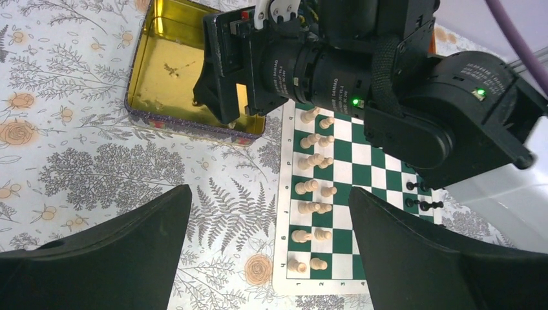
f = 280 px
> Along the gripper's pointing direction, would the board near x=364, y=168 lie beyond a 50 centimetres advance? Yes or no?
no
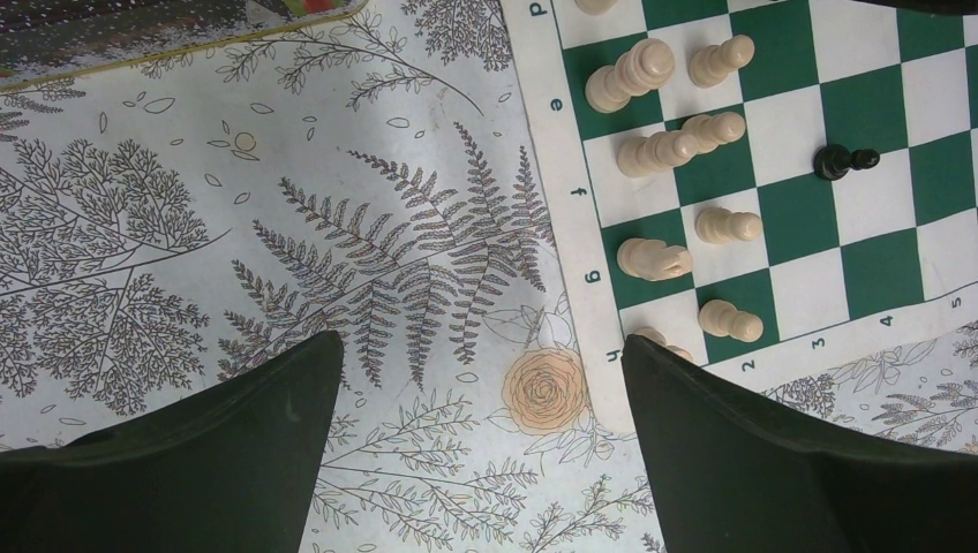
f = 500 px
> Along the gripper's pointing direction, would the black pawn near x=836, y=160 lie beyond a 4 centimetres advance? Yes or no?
yes
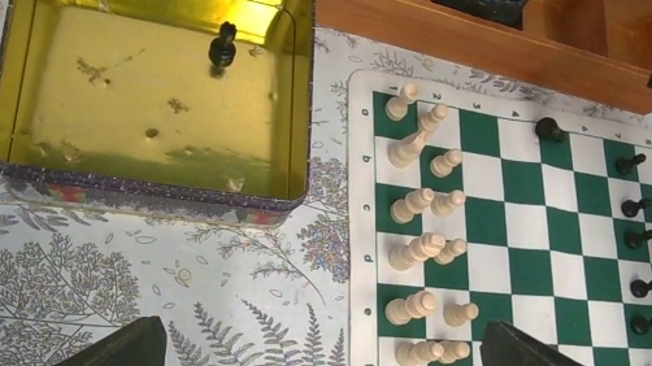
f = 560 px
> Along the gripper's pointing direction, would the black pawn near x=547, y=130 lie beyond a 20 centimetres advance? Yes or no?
yes
